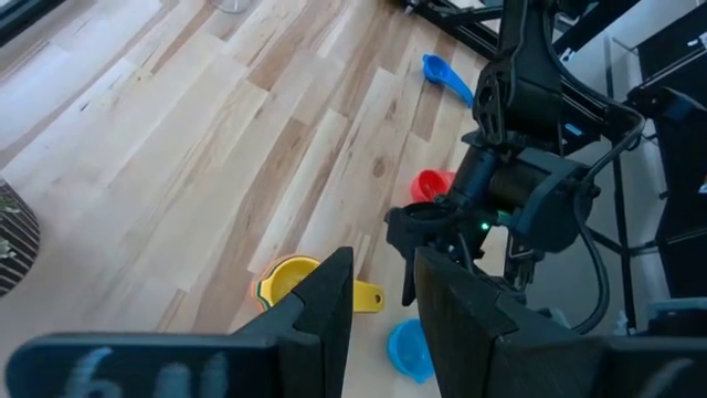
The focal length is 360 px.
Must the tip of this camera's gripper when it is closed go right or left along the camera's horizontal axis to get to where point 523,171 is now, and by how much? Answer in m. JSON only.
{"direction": "right", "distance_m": 0.133}

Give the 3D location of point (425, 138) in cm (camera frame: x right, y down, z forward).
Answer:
(12.0, -10.8, 61.5)

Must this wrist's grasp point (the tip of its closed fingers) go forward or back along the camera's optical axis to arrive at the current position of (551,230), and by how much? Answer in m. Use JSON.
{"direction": "forward", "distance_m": 0.179}

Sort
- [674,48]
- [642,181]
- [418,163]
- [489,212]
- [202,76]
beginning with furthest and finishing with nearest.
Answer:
[674,48] → [642,181] → [418,163] → [202,76] → [489,212]

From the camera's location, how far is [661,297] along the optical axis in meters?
1.96

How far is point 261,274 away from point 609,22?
731 mm

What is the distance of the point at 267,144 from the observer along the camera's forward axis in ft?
1.62

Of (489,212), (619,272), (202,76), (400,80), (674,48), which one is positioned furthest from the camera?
(674,48)

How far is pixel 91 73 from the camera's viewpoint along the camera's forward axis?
436 millimetres

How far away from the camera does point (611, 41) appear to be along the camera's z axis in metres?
3.10

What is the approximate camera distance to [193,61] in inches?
19.57

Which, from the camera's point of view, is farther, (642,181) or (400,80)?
(642,181)

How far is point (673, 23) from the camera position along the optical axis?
2.94 metres

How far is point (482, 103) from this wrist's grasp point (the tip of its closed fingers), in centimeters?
28.6

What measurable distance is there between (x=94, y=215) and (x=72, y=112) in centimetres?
13.1

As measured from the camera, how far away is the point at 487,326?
6.2 centimetres

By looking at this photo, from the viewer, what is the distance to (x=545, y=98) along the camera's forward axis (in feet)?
1.08

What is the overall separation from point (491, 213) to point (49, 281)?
43.4 centimetres

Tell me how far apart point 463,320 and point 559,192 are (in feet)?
0.82

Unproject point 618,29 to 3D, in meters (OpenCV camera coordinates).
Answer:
(2.385, -1.567, 3.217)

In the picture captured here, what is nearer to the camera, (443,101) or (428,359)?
(428,359)

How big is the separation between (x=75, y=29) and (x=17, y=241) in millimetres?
297

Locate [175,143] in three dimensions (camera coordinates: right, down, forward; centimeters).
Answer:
(-22.5, -7.3, 44.4)

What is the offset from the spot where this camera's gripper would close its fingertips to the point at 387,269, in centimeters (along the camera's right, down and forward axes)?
(3.3, 7.4, 38.2)

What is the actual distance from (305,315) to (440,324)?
0.04m

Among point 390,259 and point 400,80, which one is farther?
point 400,80

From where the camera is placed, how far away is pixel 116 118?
1.402ft
